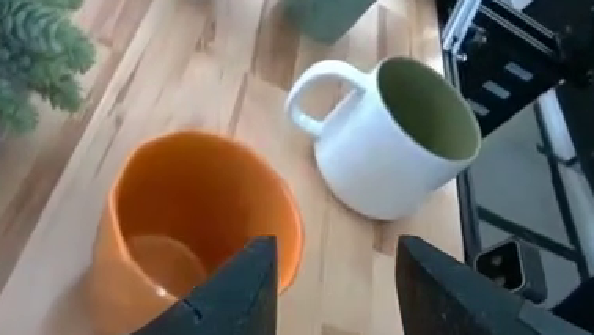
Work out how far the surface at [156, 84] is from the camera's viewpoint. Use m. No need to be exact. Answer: Approx. 0.37 metres.
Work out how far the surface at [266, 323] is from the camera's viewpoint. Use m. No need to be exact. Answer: Approx. 0.09 metres.
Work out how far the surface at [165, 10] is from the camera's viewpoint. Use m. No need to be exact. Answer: Approx. 0.42 metres.
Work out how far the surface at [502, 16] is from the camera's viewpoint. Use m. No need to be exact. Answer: Approx. 0.72 metres.
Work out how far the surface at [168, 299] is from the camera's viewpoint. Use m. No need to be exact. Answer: Approx. 0.19 metres.
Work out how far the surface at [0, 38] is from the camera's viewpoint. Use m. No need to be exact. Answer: Approx. 0.20 metres.
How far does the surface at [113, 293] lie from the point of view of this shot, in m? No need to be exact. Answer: Approx. 0.22 metres.
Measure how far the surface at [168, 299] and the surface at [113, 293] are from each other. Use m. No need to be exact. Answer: Approx. 0.04 metres.
